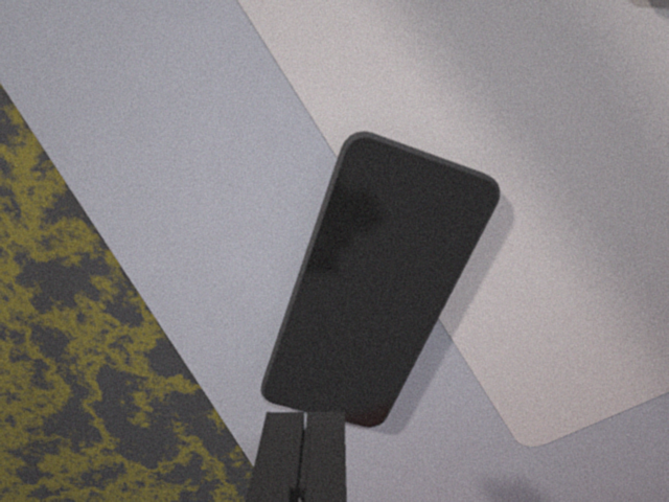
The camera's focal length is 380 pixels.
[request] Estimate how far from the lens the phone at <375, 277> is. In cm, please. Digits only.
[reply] 17.1
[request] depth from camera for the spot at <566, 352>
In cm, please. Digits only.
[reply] 19.8
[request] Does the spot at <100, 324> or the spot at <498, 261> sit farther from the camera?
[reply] spot at <100, 324>
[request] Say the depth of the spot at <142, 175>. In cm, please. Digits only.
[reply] 16.2
